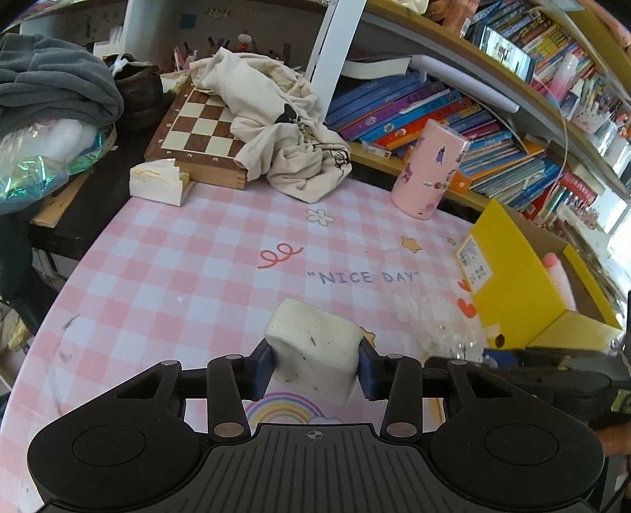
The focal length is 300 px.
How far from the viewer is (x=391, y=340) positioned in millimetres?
285

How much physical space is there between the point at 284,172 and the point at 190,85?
219mm

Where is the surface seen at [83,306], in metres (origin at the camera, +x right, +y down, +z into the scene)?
(-0.208, 0.030, 0.201)

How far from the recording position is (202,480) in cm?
4.3

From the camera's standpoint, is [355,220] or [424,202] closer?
[355,220]

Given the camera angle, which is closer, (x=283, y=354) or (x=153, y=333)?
(x=283, y=354)

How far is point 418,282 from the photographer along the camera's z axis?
0.363 metres

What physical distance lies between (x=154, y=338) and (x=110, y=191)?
0.204 metres

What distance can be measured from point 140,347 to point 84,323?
60 mm

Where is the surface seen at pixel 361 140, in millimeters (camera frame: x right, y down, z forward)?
(89, -266, 548)

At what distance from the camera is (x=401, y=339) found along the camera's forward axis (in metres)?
0.288

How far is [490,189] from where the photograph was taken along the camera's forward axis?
60.4cm

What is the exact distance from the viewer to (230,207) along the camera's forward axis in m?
0.356

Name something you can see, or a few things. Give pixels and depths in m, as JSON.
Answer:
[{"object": "chessboard box", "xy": [196, 133], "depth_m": 0.345}, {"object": "white foam block", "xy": [313, 349], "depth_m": 0.124}, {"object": "beige cloth bag", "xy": [284, 133], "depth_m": 0.365}, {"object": "small white paper box", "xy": [157, 185], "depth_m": 0.308}, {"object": "pink stickered canister", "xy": [432, 169], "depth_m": 0.427}, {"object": "pink checked tablecloth", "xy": [196, 284], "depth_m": 0.261}]

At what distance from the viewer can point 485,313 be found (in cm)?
34.6

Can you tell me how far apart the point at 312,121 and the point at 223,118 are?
0.426 feet

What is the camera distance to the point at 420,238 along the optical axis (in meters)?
0.444

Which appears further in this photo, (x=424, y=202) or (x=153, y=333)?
(x=424, y=202)
